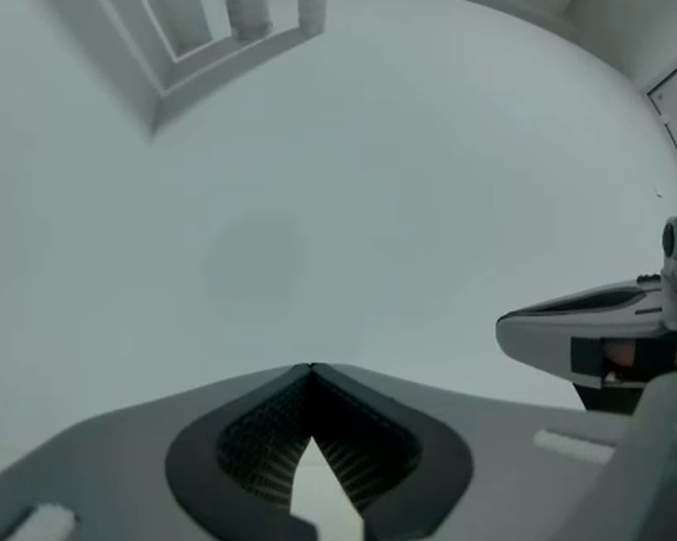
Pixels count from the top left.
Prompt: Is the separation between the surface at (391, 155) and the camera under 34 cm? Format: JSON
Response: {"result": false}

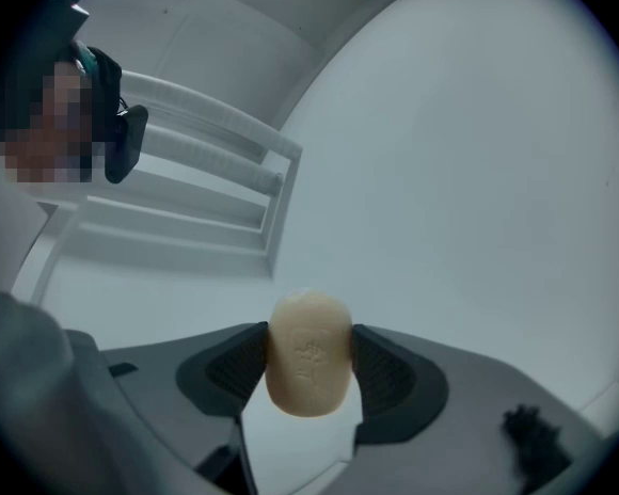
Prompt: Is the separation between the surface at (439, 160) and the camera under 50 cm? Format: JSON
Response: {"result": true}

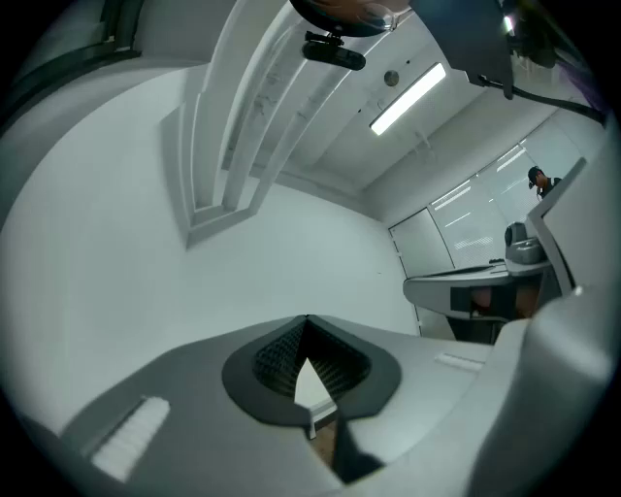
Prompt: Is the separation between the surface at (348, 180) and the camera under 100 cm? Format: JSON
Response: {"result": false}

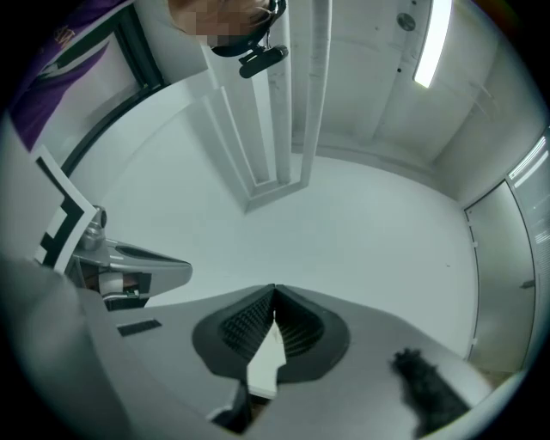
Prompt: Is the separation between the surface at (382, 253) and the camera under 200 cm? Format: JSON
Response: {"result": true}

